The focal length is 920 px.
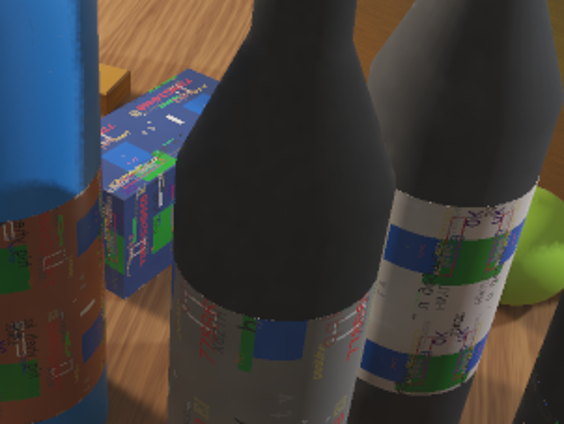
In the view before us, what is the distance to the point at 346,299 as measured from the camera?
318 mm

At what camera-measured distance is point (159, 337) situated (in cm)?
50.8

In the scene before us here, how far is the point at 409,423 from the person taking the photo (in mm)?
454

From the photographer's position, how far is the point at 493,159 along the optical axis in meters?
0.363

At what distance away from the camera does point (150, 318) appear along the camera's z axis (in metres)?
0.519

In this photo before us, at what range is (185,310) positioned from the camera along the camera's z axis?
0.332m

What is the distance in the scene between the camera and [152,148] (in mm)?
524

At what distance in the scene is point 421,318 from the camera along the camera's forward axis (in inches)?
16.23

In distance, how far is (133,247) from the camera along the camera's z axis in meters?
0.512
